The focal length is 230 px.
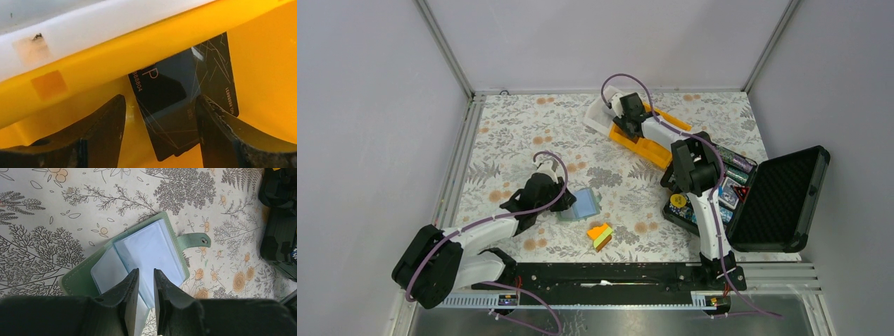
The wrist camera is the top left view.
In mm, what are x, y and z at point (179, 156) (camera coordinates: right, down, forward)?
(24, 55, 179)

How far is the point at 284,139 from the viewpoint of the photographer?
15.4 cm

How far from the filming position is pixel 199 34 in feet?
0.250

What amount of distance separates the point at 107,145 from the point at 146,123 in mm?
59

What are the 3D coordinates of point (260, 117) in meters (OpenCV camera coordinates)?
(0.083, 0.025, 0.169)

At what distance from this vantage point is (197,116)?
0.138m

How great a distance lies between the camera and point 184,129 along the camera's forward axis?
0.173 m

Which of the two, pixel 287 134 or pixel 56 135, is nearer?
pixel 56 135

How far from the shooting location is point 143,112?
0.153m

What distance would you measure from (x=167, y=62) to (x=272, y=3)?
7.6 cm

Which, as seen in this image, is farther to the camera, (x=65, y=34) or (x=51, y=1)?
(x=51, y=1)

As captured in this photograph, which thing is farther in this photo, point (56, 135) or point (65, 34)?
point (56, 135)

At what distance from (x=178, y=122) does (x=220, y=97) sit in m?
0.039

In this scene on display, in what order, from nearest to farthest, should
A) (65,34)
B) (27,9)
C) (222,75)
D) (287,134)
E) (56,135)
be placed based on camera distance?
(65,34) < (56,135) < (27,9) < (287,134) < (222,75)

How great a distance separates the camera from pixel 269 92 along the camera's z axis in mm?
149

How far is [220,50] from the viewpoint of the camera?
0.166 m

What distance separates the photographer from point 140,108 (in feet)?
0.498

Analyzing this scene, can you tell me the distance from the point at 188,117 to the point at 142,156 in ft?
0.145

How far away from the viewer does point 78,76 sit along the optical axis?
6.4 cm

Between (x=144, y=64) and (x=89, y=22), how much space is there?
0.020 metres

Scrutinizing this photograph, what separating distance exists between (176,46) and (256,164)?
40mm

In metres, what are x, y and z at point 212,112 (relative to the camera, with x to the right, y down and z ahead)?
(0.030, 0.013, 0.106)

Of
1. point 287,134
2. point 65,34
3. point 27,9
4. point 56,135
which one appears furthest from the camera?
point 287,134
